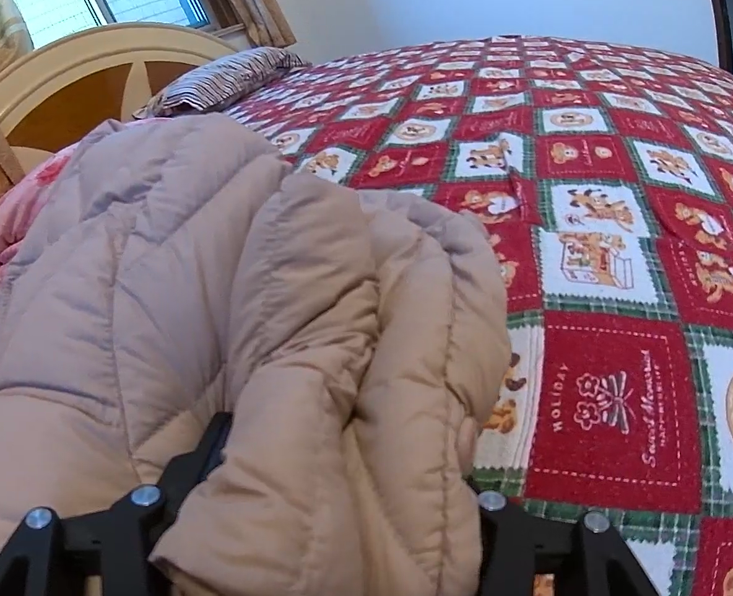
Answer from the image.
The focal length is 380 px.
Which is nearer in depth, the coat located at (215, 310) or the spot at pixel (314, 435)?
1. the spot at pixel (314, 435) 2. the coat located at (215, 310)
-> 1.
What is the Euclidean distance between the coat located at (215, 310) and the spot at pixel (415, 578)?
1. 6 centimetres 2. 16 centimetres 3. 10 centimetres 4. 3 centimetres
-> 3.
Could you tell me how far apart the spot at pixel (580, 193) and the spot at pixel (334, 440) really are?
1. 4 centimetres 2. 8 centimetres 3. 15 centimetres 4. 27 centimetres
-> 4.
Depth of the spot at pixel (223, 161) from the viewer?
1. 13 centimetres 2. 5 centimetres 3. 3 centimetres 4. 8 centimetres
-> 1.
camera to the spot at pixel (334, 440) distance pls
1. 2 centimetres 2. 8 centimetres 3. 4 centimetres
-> 2.
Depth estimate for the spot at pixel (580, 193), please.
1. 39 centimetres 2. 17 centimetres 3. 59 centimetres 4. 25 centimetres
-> 4.
